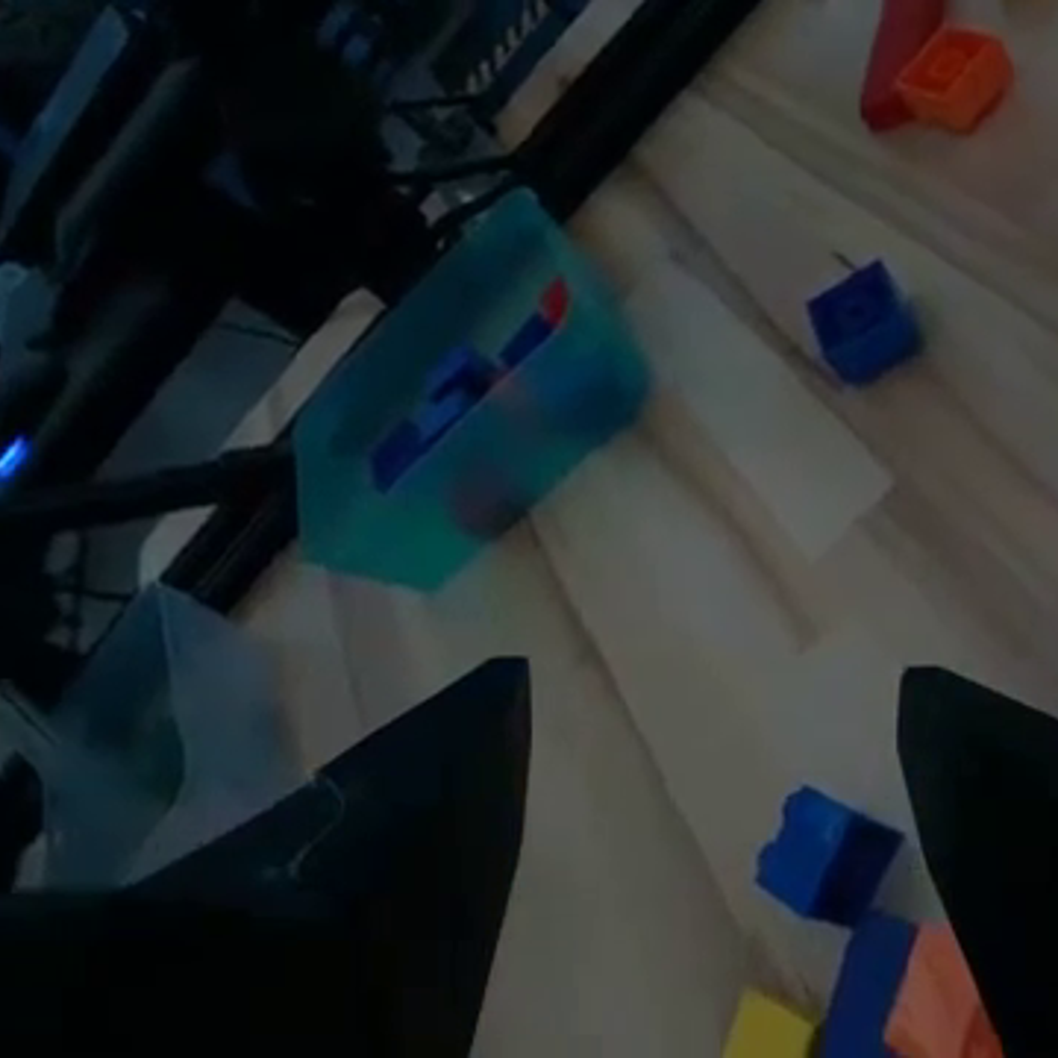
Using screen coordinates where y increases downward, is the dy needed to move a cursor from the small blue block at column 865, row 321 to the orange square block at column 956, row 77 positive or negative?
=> negative
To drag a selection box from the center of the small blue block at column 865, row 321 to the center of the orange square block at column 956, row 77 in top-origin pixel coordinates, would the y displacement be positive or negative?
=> negative
